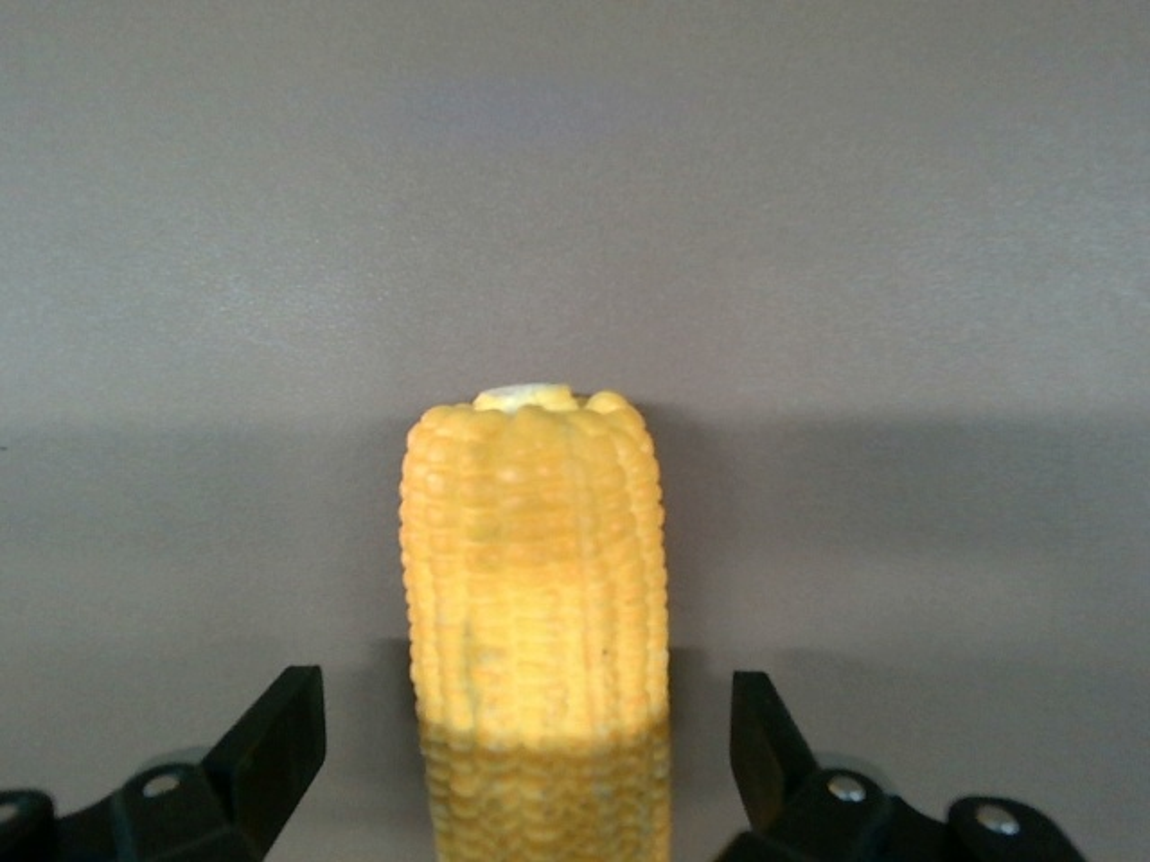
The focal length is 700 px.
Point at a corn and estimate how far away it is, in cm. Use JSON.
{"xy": [529, 492], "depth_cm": 11.9}
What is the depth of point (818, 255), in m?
0.154
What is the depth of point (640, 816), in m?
0.129
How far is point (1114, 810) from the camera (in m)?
0.161
